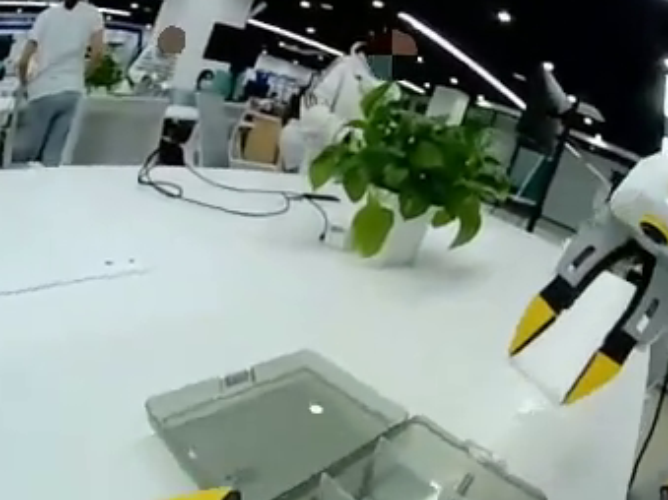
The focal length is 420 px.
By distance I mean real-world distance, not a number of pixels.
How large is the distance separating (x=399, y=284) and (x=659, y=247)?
47.8 centimetres

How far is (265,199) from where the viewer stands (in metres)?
0.961

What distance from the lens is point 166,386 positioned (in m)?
0.310

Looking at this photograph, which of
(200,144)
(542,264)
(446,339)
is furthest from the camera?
(200,144)

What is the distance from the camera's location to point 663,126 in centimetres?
373.4

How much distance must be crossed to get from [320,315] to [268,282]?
0.095 meters

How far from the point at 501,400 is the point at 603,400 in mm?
185

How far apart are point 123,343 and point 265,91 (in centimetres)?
494.7

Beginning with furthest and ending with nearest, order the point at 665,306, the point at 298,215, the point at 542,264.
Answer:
the point at 542,264
the point at 298,215
the point at 665,306

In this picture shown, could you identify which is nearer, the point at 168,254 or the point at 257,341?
the point at 257,341

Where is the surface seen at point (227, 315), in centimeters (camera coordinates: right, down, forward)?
(-11.8, 6.7, 44.1)

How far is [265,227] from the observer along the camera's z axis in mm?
769

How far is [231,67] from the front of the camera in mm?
3620

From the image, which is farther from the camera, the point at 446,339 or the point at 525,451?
the point at 446,339

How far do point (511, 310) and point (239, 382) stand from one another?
554 millimetres

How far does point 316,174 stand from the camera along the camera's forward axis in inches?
27.09

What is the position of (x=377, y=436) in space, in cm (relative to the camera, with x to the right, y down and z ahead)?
(2.5, 12.3, 25.7)

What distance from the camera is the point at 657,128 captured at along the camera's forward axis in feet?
12.554

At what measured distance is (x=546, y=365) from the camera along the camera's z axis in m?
0.261

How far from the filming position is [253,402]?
290mm

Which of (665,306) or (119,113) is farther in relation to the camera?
(119,113)

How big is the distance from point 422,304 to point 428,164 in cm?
22.3

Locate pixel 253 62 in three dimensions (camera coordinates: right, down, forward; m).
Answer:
(-0.877, -1.822, 3.738)
